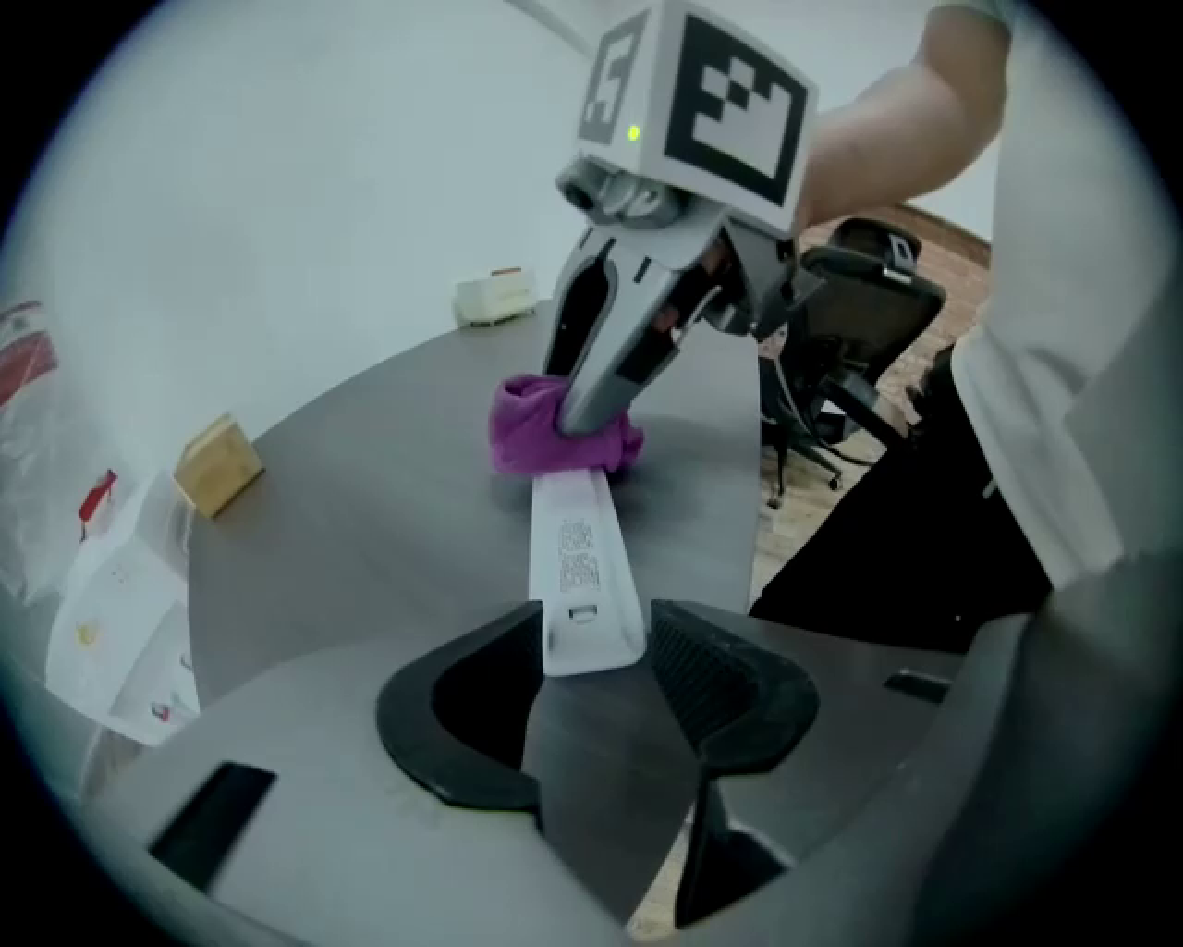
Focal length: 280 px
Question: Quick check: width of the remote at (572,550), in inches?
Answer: ~1.8 inches

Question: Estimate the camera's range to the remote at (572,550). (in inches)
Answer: ~4.8 inches

